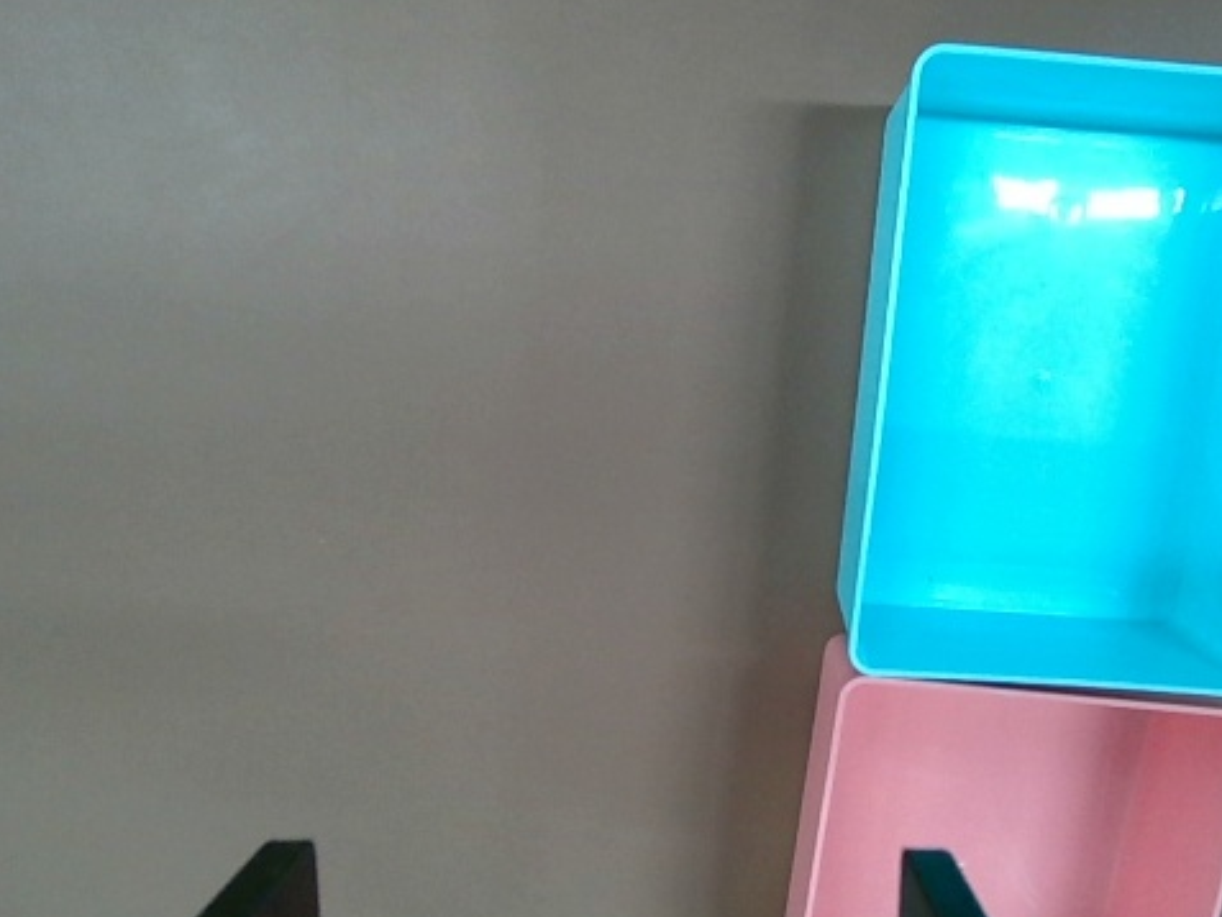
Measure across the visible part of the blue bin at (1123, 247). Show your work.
True span ≈ 32.5 cm
Opposite edges: (1082, 684), (1148, 62)
Apparent span = √((1148 - 1082)² + (684 - 62)²) = 625 px
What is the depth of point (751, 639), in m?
0.64
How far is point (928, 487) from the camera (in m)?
0.62
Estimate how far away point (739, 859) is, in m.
0.67
